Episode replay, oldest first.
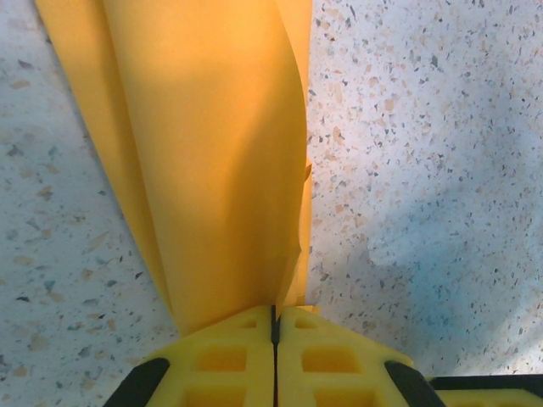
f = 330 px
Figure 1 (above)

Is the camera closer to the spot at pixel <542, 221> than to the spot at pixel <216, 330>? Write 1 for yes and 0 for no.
0
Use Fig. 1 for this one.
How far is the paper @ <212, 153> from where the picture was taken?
0.084 metres
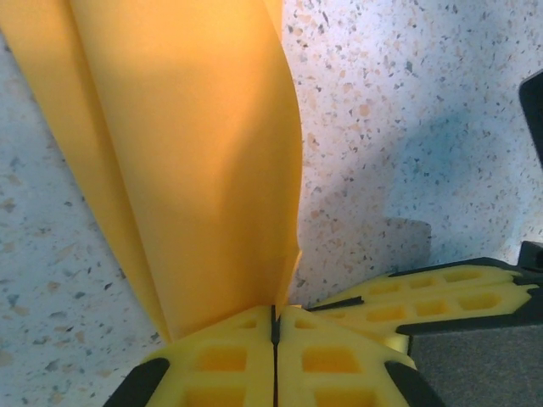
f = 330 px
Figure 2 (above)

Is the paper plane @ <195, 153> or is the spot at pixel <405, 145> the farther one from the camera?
the spot at pixel <405, 145>
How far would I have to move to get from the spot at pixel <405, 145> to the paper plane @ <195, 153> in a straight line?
0.082 metres
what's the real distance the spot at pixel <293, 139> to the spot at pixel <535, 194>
0.156 metres
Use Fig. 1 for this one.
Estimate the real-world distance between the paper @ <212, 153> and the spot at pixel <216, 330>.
0.043 metres
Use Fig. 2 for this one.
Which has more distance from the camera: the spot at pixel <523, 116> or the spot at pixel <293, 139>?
the spot at pixel <523, 116>
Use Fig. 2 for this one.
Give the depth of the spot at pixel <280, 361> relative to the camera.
0.063 metres
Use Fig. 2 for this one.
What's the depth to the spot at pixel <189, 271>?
0.085 metres
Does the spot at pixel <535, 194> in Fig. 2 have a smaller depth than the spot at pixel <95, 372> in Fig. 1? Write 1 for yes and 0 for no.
0
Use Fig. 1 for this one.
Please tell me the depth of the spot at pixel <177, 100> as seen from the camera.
0.078 metres
